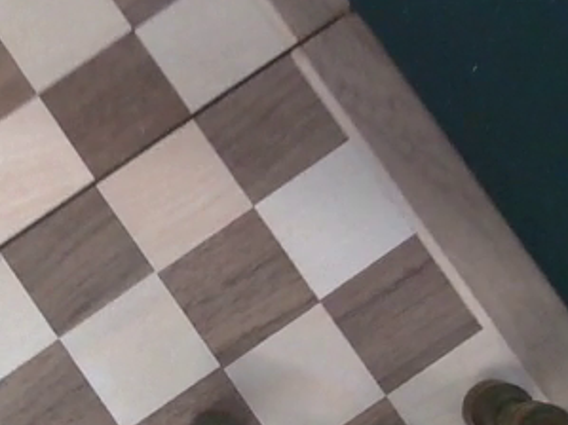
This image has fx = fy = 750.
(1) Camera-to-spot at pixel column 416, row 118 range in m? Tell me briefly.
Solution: I'd say 0.202 m.
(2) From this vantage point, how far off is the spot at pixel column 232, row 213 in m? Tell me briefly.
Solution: 0.195 m, roughly.
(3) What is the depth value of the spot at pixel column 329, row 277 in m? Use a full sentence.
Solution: The camera is 0.196 m from the spot at pixel column 329, row 277.
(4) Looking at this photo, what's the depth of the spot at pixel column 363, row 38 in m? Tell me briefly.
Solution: I'd estimate 0.203 m.
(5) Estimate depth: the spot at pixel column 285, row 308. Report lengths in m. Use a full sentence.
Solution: The spot at pixel column 285, row 308 sits about 0.194 m away.
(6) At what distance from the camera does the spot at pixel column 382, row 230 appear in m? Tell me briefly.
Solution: That's 0.199 m.
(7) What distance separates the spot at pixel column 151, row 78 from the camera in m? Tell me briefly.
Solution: Its depth is about 0.196 m.
